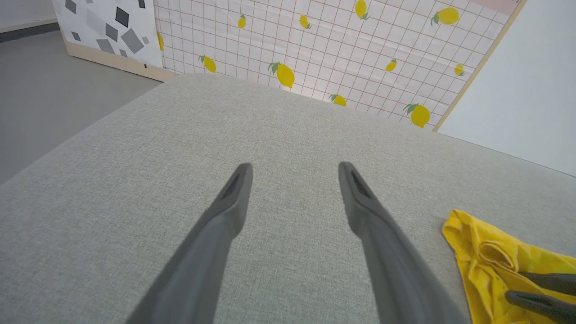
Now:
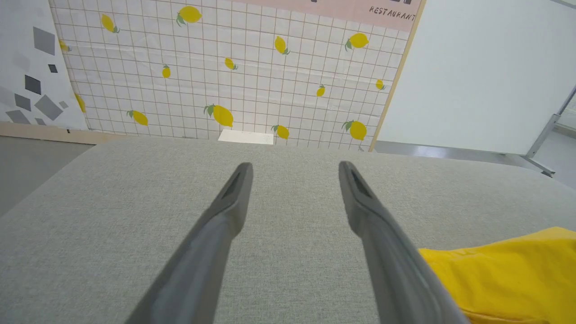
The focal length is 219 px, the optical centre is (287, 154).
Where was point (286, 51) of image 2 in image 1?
[365, 16]
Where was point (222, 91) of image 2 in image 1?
[290, 49]
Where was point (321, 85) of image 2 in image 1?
[393, 59]
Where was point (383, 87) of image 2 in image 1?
[462, 73]
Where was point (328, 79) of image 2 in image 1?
[403, 54]
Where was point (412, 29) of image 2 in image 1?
[514, 13]
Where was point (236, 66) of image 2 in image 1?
[309, 26]
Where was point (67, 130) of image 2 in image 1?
[144, 65]
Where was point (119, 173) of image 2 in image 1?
[208, 98]
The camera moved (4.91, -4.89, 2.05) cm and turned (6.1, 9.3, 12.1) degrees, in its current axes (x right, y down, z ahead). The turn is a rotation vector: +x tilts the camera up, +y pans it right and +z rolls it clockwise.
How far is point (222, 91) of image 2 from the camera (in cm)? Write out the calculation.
Match in image 1: (290, 49)
Lens distortion: small
Without the rotation = (290, 49) rotated by (-6.1, -9.3, -12.1) degrees = (236, 80)
Disparity in x = 236 − 222 = 14 px
Pixels from centre = 236 − 287 = -51 px
Depth = (focal length × move right − pixels from centre × move ahead) / disparity = (219 × 4.91 − (-51) × 2.05) / 14 = (1075.29 − (-104.55)) / 14 = 1179.84 / 14 = 84.3 cm
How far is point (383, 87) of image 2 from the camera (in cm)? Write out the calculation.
Match in image 1: (462, 73)
Lens distortion: small
Without the rotation = (462, 73) rotated by (-6.1, -9.3, -12.1) degrees = (390, 78)
Disparity in y = 78 − 87 = -9 px, too small to triangulate
Depth by eye ≈ 87.2 cm
